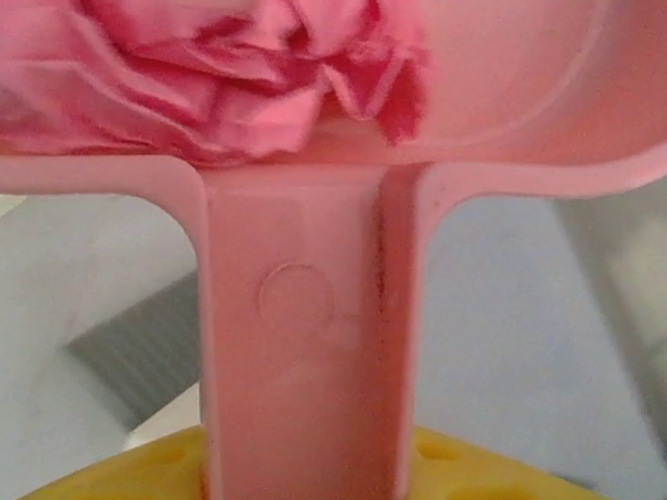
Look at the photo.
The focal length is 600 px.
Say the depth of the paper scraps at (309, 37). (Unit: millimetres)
98 millimetres, roughly.
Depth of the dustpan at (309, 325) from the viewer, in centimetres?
Estimated at 7 centimetres.
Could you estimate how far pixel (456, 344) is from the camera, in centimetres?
About 57 centimetres.
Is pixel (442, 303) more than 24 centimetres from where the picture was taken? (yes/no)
yes
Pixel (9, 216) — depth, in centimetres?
40 centimetres or so.
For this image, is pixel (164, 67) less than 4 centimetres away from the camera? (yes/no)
no
